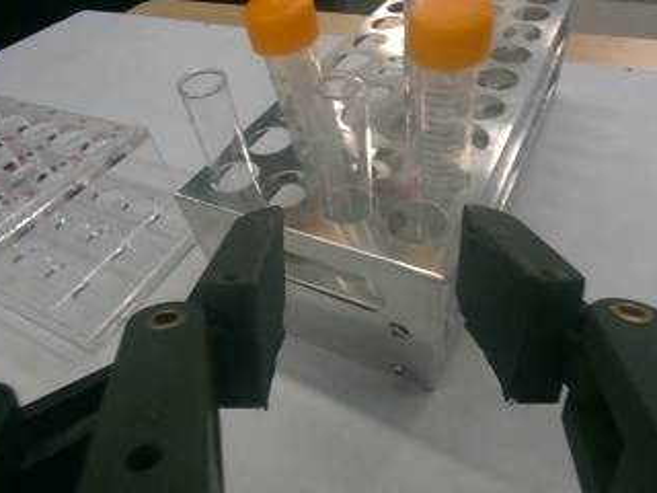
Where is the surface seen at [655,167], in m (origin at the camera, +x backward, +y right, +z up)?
(-0.248, 0.187, 0.045)

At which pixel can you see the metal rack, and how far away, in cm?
(348, 286), 15.6 cm

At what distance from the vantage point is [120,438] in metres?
0.051

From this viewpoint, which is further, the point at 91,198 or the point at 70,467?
the point at 91,198

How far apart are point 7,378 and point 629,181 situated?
33.1cm

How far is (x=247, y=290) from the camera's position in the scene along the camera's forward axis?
0.250 ft

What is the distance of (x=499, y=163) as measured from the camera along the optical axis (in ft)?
0.525

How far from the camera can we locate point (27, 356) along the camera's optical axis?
8.41 inches

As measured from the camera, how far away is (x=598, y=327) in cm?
6.7

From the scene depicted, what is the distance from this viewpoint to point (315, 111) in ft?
0.488

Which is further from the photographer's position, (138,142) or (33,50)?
(33,50)

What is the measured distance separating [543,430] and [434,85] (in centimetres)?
12.9

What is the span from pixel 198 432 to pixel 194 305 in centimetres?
2.9

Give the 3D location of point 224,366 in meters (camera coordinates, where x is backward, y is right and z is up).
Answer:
(-0.081, -0.019, -0.022)

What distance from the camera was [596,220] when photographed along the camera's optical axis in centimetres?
22.6

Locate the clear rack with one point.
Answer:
(29,206)

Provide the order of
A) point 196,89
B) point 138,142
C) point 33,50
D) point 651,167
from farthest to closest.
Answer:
point 33,50
point 651,167
point 138,142
point 196,89

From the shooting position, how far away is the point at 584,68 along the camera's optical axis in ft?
1.085
